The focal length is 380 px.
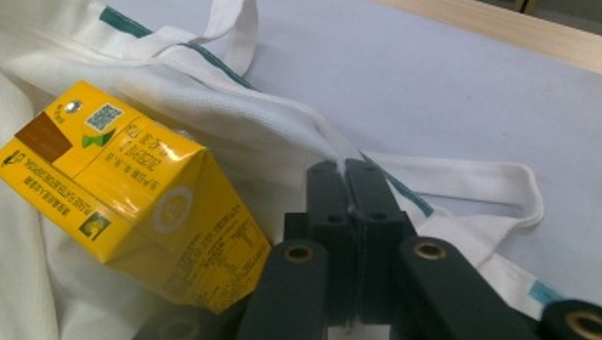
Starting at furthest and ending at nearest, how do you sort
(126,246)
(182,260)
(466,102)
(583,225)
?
(466,102)
(583,225)
(182,260)
(126,246)

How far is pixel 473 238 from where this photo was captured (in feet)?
0.609

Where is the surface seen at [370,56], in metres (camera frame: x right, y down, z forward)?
(0.054, -0.088, 0.293)

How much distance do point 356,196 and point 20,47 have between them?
0.206 metres

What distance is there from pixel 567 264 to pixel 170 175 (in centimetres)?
19.5

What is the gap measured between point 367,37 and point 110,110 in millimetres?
236

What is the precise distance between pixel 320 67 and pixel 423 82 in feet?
0.255

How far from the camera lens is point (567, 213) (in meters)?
0.203

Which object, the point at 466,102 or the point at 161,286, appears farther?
the point at 466,102

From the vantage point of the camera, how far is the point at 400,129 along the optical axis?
0.816 ft

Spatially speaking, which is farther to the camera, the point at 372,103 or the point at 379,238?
the point at 372,103

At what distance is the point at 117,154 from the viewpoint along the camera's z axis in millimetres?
110

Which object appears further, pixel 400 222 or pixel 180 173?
pixel 180 173

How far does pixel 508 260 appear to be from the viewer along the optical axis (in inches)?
7.59

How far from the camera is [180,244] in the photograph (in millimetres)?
121

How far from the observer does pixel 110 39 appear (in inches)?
8.00

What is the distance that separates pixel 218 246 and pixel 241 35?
18.7 cm

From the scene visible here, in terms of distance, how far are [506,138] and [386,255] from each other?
0.196 meters

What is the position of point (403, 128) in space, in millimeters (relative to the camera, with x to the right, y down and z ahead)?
(68, -28, 249)

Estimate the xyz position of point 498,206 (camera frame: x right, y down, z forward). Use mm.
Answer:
(110, 20, 209)

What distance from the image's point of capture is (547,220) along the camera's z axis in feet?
0.663

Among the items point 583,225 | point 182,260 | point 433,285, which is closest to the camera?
point 433,285

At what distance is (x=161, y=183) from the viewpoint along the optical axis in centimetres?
10.4
